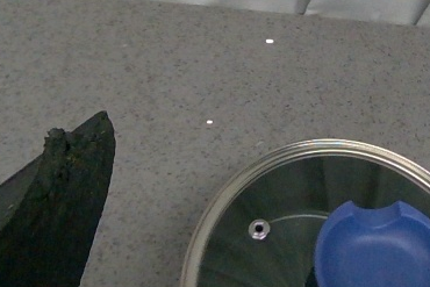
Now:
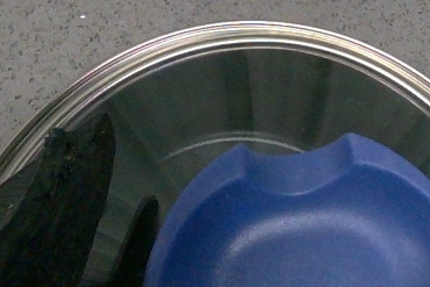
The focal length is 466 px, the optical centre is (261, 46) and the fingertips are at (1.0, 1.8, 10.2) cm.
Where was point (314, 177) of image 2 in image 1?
[382, 221]
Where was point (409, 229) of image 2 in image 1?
[427, 250]
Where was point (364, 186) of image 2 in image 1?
[406, 226]
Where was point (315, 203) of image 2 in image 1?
[383, 232]
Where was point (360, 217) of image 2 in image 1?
[404, 241]
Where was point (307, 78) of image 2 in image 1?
[364, 176]
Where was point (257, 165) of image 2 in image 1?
[357, 215]
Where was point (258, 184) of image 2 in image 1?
[358, 220]
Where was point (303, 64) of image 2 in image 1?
[362, 167]
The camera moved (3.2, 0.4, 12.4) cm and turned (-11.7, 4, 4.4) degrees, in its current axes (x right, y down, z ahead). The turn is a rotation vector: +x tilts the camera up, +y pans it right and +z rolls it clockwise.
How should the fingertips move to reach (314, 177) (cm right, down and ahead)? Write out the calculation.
Match in image 1: (382, 221)
Lens distortion: small
Corrected for the turn = (382, 221) rotated by (11.7, -4, -4.4) degrees = (351, 109)
Disparity in y = 109 - 177 = -68 px
Pixels from centre = 109 - 46 = 63 px
Depth = (focal length · move down - pixels from centre · move ahead) / disparity = (466 · 0.4 - 63 · 12.4) / (-68) = (186.4 - 781.2) / (-68) = -594.8 / (-68) = 8.7 cm
Right of the camera = (x - centre x) · depth / focal length = (314 - 261) · 8.7 / 466 = 1.0 cm
Down from the camera = (y - centre y) · depth / focal length = (177 - 46) · 8.7 / 466 = 2.4 cm
Offset = (right, down, depth) - fingertips = (1.0, 2.4, 8.7) - (1.0, 1.8, 10.2) = (0.0, 0.6, -1.5) cm
Between the fingers? yes
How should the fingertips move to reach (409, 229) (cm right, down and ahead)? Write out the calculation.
Match in image 1: (427, 250)
Lens distortion: small
Corrected for the turn = (427, 250) rotated by (11.7, -4, -4.4) degrees = (393, 131)
Disparity in y = 131 - 229 = -98 px
Pixels from centre = 131 - 46 = 85 px
Depth = (focal length · move down - pixels from centre · move ahead) / disparity = (466 · 0.4 - 85 · 12.4) / (-98) = (186.4 - 1054) / (-98) = -867.6 / (-98) = 8.9 cm
Right of the camera = (x - centre x) · depth / focal length = (409 - 261) · 8.9 / 466 = 2.8 cm
Down from the camera = (y - centre y) · depth / focal length = (229 - 46) · 8.9 / 466 = 3.5 cm
Offset = (right, down, depth) - fingertips = (2.8, 3.5, 8.9) - (1.0, 1.8, 10.2) = (1.8, 1.7, -1.3) cm
Between the fingers? yes
